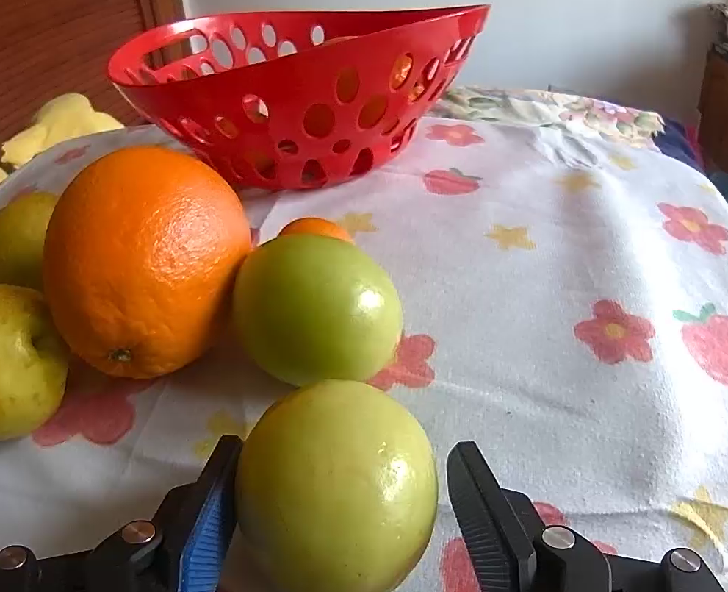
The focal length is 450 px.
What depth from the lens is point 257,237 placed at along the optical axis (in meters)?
0.226

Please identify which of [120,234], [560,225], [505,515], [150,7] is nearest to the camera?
[505,515]

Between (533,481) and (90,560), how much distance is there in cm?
11.8

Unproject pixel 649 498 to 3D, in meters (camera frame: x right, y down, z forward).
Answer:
(0.091, 0.061, 0.112)

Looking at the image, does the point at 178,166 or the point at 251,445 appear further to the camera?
the point at 178,166

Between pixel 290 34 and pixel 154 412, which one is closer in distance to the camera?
pixel 154 412

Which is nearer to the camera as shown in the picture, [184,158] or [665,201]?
[184,158]

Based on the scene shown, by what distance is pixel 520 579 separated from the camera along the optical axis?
6.5cm

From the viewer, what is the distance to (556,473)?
0.403 feet

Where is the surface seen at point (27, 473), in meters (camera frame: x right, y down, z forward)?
(-0.126, 0.064, 0.125)

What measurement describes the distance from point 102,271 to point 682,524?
19.3cm

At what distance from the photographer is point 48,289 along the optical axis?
0.393ft

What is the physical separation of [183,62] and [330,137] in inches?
6.98

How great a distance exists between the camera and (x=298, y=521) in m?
0.081

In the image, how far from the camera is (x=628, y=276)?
7.42 inches

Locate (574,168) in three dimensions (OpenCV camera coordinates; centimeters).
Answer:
(14.0, -8.7, 27.3)

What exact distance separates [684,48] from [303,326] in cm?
222.7

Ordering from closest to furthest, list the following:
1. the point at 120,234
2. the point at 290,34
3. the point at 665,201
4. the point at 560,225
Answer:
the point at 120,234, the point at 560,225, the point at 665,201, the point at 290,34

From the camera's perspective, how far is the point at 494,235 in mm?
218

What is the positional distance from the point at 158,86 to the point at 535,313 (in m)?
0.192

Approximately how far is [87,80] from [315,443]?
1.183m

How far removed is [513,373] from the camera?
15.3 centimetres

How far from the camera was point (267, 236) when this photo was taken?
0.226 m
